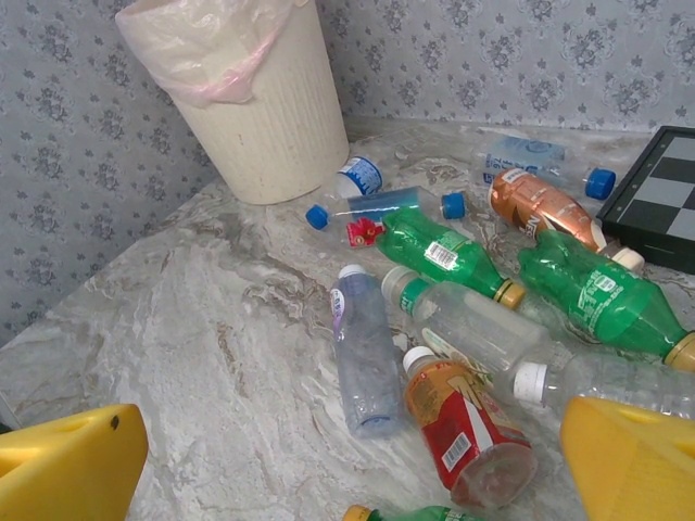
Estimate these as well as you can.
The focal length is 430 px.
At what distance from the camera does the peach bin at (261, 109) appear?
The camera sees the peach bin at (261, 109) at a depth of 22.2 in.
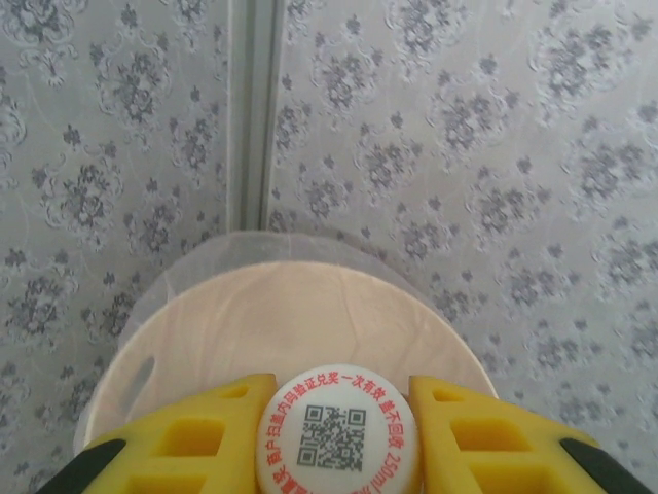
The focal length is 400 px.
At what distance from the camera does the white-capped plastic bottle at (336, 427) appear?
The camera sees the white-capped plastic bottle at (336, 427) at a depth of 3.0 in.
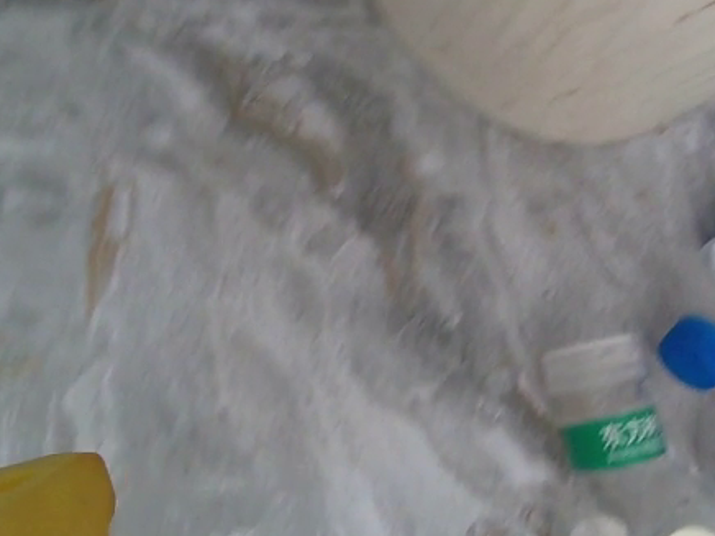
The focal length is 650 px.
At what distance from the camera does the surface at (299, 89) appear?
The camera sees the surface at (299, 89) at a depth of 11.1 in.
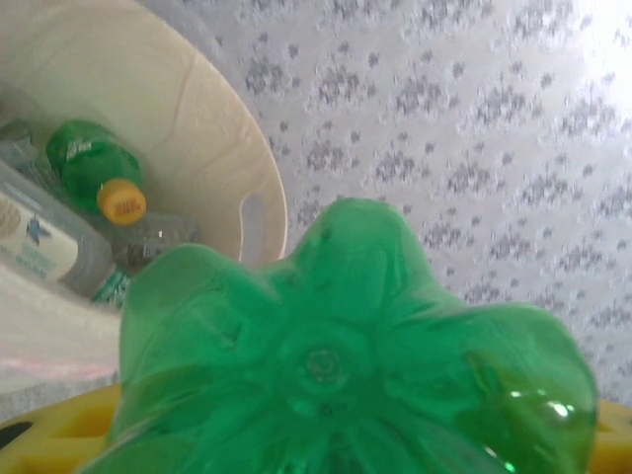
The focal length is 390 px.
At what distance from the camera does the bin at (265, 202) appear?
The camera sees the bin at (265, 202) at a depth of 14.3 in.
